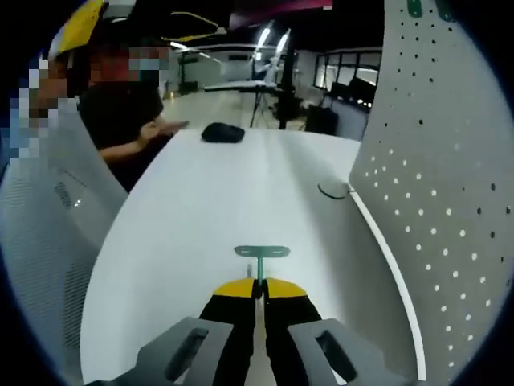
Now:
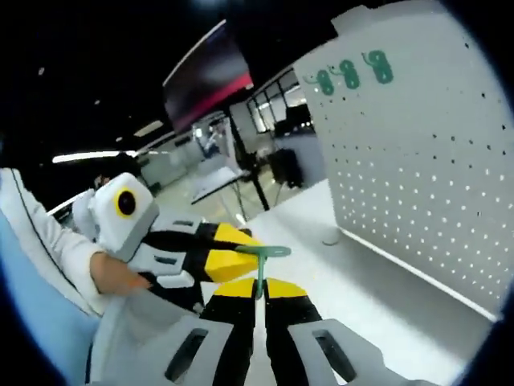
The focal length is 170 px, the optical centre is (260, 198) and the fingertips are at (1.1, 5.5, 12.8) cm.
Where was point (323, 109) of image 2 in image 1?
[403, 29]
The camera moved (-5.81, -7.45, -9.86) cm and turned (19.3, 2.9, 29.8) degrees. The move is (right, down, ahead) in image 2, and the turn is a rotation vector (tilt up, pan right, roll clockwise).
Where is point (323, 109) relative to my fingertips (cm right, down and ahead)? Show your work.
Same point in image 1: (403, 29)
Lens distortion: too large to triangulate
Depth by eye ≈ 24.3 cm
Right of the camera ≈ 10.6 cm
Down from the camera ≈ -14.9 cm
From the fingertips = (right, down, depth) - fingertips = (10.6, -14.9, 24.3) - (1.1, 5.5, 12.8) = (9.5, -20.4, 11.5) cm
Is that point where the fingertips would close? no
